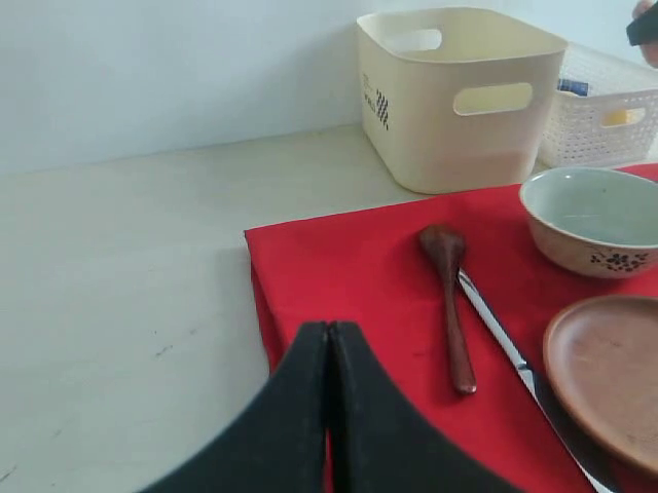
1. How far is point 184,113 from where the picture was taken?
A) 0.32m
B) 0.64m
B)
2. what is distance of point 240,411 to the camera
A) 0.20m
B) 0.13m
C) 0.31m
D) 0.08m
C)
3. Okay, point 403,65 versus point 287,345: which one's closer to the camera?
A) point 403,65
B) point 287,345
B)
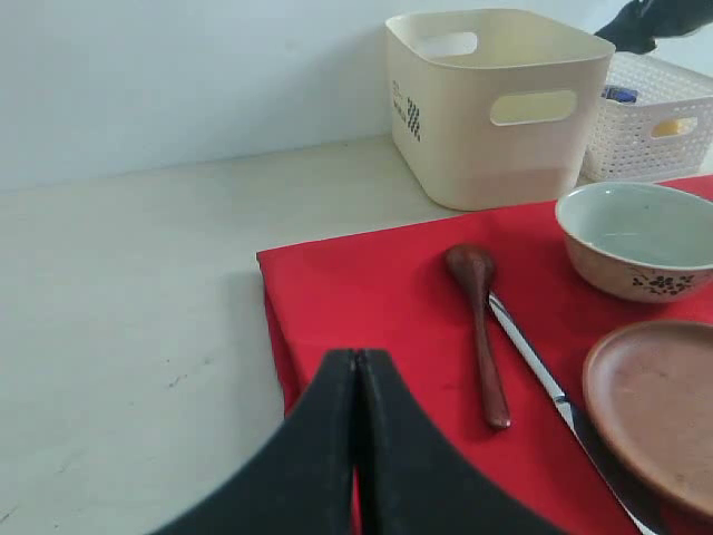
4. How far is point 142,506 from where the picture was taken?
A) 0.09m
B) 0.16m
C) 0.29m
C)
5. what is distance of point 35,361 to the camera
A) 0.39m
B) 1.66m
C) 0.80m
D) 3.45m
A)
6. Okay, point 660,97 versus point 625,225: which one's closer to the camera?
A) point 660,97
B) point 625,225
B)
